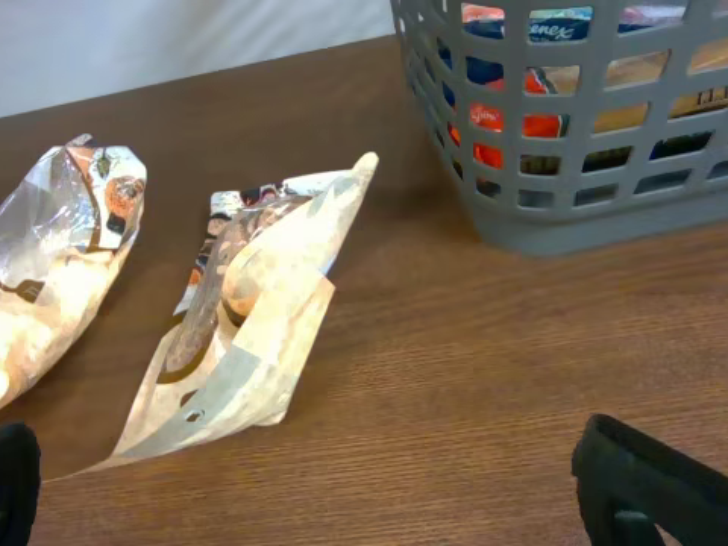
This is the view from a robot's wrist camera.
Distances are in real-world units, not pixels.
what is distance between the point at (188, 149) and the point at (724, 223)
16.2 inches.
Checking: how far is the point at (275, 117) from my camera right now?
18.4 inches.
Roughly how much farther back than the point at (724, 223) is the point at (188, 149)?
6.0 inches.
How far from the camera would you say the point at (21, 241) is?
11.3 inches.
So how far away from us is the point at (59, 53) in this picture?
20.9 inches.
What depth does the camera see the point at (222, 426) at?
8.1 inches.
